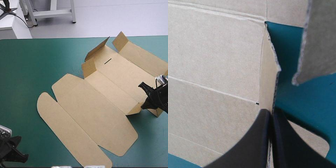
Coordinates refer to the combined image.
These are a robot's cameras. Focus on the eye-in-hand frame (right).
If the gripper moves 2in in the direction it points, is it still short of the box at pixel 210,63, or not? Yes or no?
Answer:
yes
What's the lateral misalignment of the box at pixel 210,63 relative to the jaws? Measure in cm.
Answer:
left: 7.5cm
